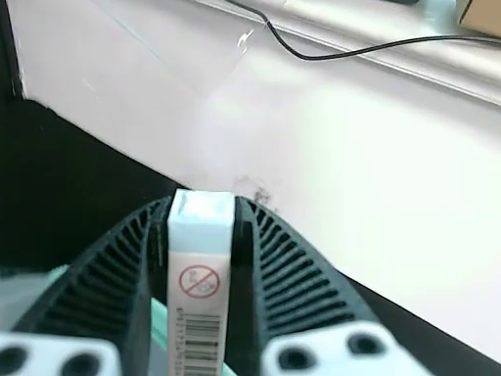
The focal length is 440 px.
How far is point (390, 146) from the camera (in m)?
0.368
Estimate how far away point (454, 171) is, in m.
0.348
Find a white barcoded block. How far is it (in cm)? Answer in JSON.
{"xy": [200, 299], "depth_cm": 12.4}
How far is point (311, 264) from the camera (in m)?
0.101
